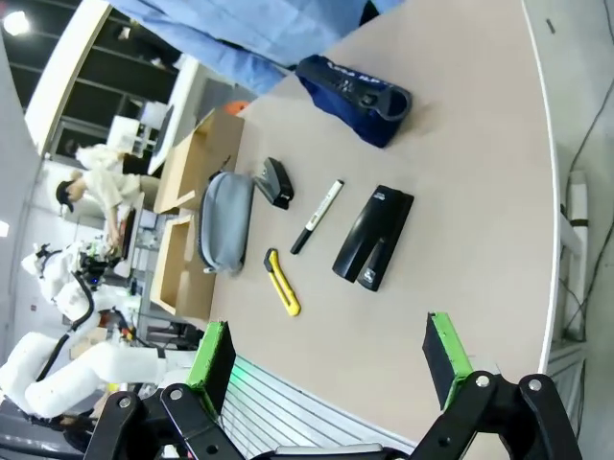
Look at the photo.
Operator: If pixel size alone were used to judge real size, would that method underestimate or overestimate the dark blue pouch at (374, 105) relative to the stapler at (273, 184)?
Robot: overestimate
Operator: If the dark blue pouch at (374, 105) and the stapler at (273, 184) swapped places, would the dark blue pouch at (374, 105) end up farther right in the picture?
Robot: no
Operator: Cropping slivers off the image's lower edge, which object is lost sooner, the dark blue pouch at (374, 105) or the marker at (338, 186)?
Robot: the marker
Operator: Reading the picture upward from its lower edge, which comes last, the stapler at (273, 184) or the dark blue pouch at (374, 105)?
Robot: the dark blue pouch
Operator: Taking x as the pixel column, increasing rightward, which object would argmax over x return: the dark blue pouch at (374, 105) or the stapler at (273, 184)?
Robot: the dark blue pouch
